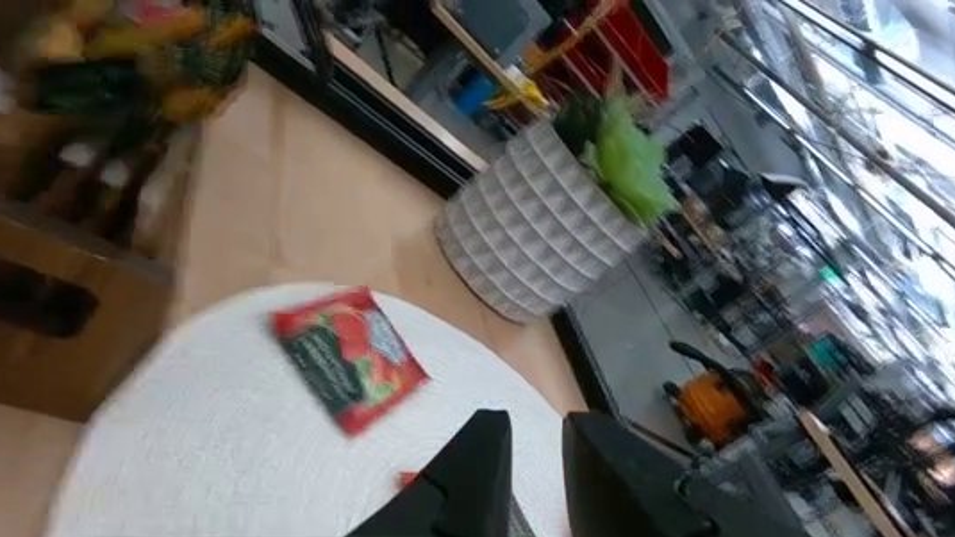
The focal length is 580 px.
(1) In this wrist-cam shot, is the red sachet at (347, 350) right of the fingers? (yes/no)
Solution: no
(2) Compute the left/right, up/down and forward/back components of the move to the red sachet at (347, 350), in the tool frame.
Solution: left by 7.5 cm, down by 5.5 cm, forward by 16.2 cm
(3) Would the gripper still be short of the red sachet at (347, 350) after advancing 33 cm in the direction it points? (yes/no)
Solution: no
